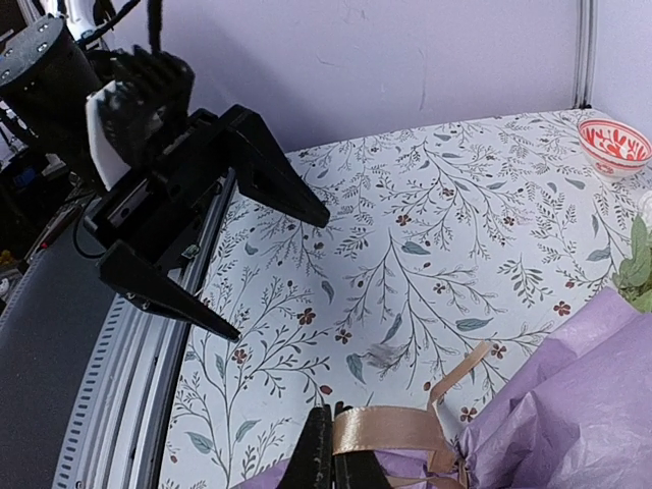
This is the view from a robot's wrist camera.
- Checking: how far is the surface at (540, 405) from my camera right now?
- approximately 5.5 inches
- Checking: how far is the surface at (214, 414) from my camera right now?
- approximately 11.0 inches
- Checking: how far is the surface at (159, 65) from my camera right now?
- approximately 4.3 inches
